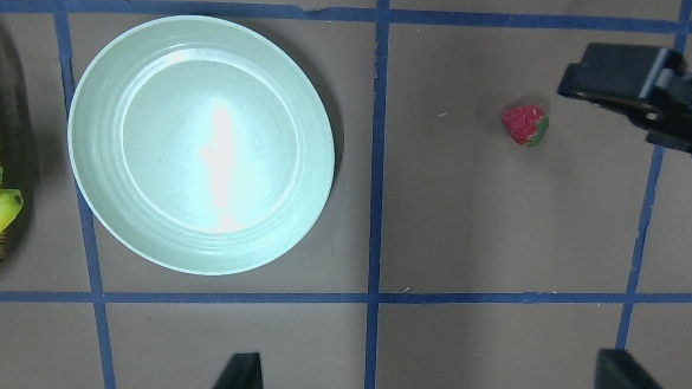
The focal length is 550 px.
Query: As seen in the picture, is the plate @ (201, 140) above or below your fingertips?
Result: Above.
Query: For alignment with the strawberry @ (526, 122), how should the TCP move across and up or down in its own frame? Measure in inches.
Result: 3.5 in right, 2.4 in up.
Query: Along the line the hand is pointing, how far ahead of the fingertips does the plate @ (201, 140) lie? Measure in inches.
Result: About 11.3 in.
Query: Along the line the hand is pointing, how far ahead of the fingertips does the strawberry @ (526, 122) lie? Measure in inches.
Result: About 11.4 in.
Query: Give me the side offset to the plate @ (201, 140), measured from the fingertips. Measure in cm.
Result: 16.4 cm left.
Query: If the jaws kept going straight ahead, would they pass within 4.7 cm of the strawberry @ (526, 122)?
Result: No.
